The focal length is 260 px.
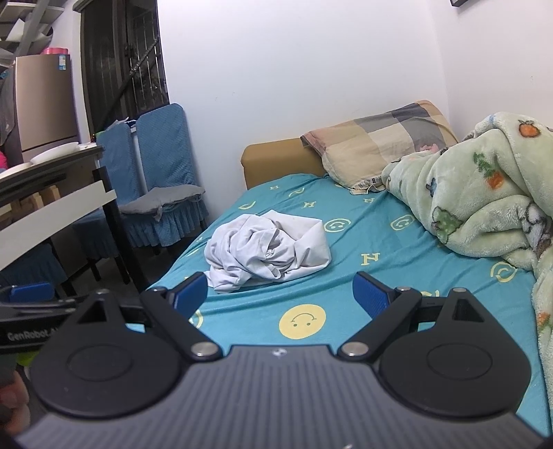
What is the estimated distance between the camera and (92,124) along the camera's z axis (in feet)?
5.260

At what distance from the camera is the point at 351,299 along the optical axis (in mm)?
394

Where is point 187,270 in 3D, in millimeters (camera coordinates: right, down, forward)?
(-220, 131, 569)

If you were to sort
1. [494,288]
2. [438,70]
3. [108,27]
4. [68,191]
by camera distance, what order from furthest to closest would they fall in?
[108,27]
[438,70]
[68,191]
[494,288]

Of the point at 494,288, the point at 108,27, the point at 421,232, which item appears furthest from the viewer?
the point at 108,27

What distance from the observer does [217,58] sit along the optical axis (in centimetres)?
120.6

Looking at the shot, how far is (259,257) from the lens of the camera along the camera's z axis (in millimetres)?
445

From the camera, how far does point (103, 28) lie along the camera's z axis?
4.215 feet

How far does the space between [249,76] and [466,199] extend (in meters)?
1.192

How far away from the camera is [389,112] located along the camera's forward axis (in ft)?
3.436

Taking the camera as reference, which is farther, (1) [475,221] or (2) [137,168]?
(2) [137,168]

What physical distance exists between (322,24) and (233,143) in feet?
2.704

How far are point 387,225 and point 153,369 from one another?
0.692 m

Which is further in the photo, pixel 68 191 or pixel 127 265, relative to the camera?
pixel 127 265

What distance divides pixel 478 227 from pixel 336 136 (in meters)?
0.754

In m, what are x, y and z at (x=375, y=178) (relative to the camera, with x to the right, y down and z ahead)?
(0.353, -0.137, 0.908)

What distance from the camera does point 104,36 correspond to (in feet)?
4.315

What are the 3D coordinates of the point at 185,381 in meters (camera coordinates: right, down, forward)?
(-0.020, 0.036, 0.044)

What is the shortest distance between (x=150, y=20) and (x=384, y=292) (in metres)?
2.077

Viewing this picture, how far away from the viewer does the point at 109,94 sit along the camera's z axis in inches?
58.64

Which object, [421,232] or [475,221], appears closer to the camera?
[475,221]

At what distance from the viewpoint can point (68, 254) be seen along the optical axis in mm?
1264
